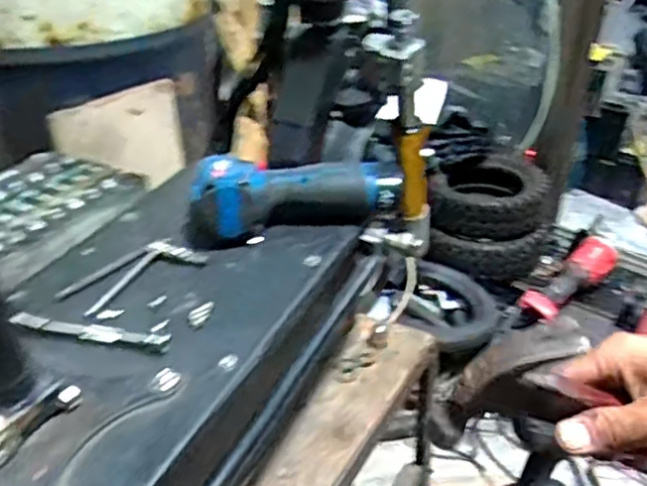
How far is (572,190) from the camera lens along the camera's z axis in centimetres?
164.5

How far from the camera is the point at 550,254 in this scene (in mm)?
1468

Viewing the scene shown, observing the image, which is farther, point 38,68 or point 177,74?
point 177,74

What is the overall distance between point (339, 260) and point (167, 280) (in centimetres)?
14.5

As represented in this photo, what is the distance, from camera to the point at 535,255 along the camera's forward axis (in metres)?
1.375

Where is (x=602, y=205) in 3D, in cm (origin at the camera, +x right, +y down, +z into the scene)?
(69.0, -9.2, 166.7)

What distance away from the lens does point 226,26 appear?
55.04 inches

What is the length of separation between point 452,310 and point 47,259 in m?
0.799

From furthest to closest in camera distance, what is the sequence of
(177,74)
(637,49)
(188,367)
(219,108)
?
(637,49) > (219,108) > (177,74) > (188,367)

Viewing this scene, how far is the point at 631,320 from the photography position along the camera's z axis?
1.188 metres

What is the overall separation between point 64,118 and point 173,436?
82.9 centimetres

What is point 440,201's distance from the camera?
1299 millimetres

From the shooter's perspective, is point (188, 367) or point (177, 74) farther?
point (177, 74)

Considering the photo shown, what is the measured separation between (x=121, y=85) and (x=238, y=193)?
720 mm

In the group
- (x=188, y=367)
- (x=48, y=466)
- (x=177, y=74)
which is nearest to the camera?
(x=48, y=466)

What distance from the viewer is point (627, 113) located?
164.3 cm

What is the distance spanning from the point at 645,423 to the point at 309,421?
0.320m

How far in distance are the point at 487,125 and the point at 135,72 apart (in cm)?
74.8

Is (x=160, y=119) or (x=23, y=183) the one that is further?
(x=160, y=119)

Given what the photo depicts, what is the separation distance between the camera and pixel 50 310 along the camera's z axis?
0.508 meters

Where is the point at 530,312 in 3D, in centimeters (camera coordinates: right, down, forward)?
(37.0, 12.5, 120.3)

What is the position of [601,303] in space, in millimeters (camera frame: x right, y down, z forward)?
(526, 113, 1271)

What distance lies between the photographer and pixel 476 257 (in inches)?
52.89
